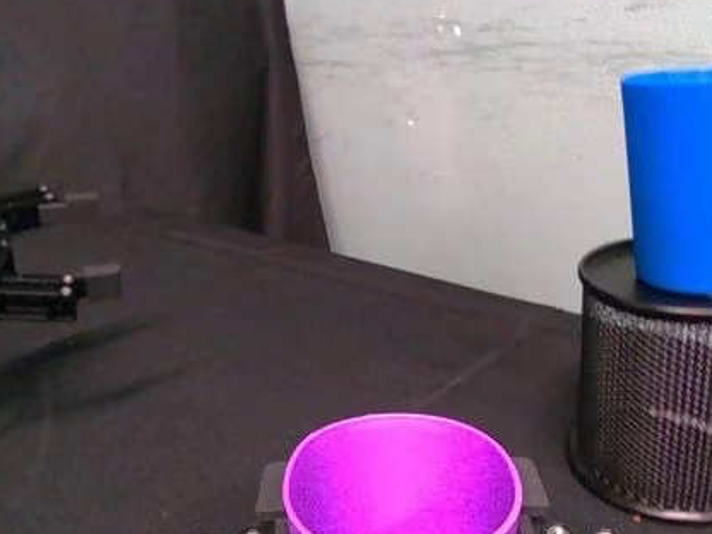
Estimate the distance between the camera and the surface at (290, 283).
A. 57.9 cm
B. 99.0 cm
A.
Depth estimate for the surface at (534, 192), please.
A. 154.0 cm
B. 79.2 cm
B.
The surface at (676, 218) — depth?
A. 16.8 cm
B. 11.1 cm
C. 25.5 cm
C.
